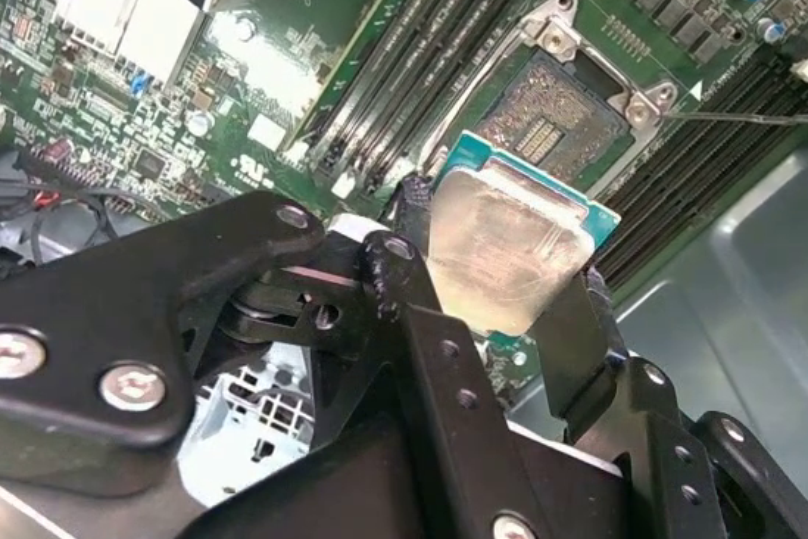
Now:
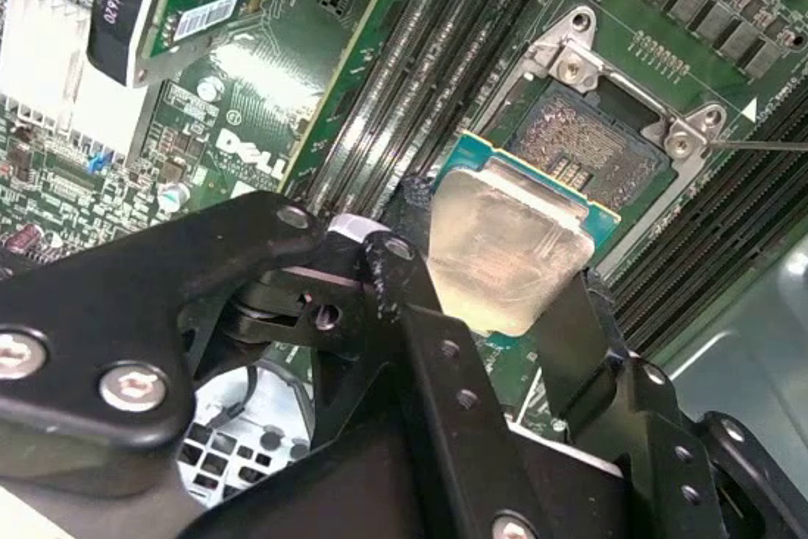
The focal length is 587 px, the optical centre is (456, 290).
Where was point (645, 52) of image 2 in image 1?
[615, 33]
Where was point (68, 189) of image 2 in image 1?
[103, 108]
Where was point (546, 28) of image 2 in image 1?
[537, 5]
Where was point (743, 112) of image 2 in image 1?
[691, 91]
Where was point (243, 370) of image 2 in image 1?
hidden
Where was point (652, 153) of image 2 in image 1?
[615, 119]
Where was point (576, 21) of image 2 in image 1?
[561, 1]
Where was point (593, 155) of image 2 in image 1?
[567, 116]
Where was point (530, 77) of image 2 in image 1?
[520, 45]
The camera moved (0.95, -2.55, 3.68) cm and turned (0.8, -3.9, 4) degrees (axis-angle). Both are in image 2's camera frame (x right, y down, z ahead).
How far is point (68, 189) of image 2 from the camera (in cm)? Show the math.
In image 1: (103, 108)
Lens distortion: small
Corrected for the turn = (103, 108) rotated by (-0.8, 3.9, -4) degrees = (146, 146)
Parallax in x = 146 - 68 = 78 px
Pixels from centre = 146 - 456 = -310 px
Depth = (focal length * move right - pixels from centre * move ahead) / parallax = (587 * 0.95 - (-310) * 3.68) / 78 = (557.65 - (-1140.8)) / 78 = 1698.45 / 78 = 21.8 cm
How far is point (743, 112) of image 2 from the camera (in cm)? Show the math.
In image 1: (691, 91)
Lens distortion: small
Corrected for the turn = (691, 91) rotated by (-0.8, 3.9, -4) degrees = (723, 77)
Parallax in y = 77 - 112 = -35 px
Pixels from centre = 77 - 290 = -213 px
Depth = (focal length * move down - pixels from centre * move ahead) / parallax = (587 * (-2.55) - (-213) * 3.68) / (-35) = (-1496.85 - (-783.84)) / (-35) = -713.01 / (-35) = 20.4 cm
